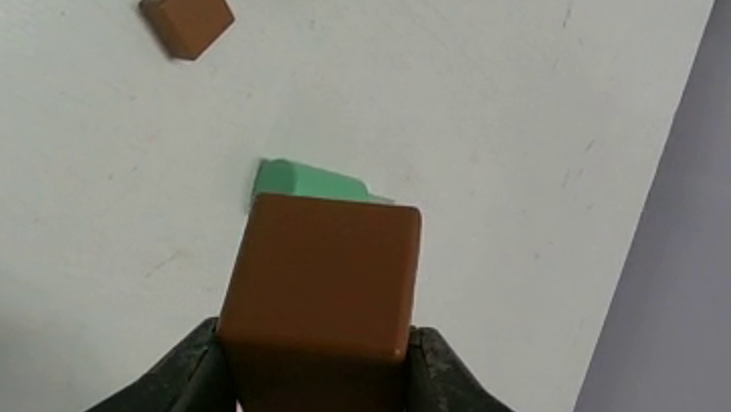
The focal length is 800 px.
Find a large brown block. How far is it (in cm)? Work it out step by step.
Pixel: (318, 336)
Endpoints: (218, 329), (407, 345)
Size in the image = sqrt((407 - 218)^2 + (345 - 329)^2) = 190 px
True size: about 3.0 cm
Distance = focal length * true size / size in the image = 800 * 3.0 / 190 = 12.6 cm
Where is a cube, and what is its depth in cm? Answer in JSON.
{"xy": [186, 11], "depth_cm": 33.0}
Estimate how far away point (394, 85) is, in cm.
46.4
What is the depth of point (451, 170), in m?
0.530
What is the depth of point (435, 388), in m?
0.107
